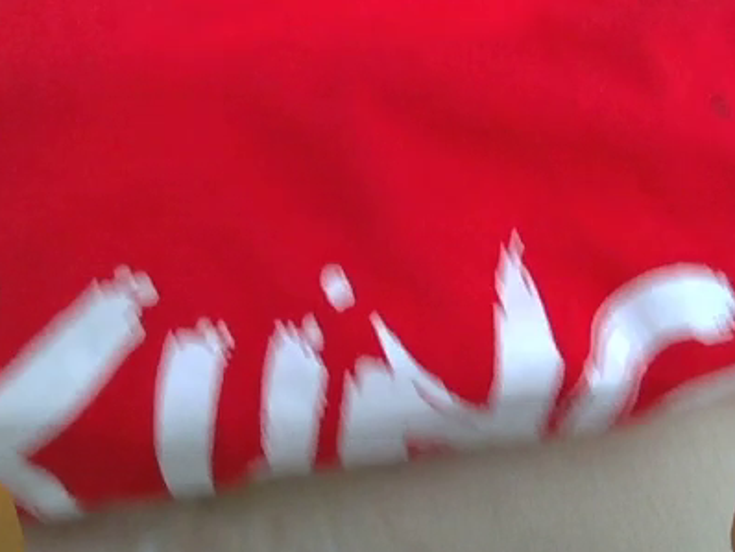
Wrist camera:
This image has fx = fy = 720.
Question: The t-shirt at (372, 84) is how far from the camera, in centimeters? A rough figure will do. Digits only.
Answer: 13

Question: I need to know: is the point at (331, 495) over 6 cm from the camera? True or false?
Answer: True.

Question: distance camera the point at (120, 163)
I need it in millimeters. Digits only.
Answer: 123

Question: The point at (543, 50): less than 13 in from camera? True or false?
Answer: True.

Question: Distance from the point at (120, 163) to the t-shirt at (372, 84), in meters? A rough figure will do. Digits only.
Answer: 0.05

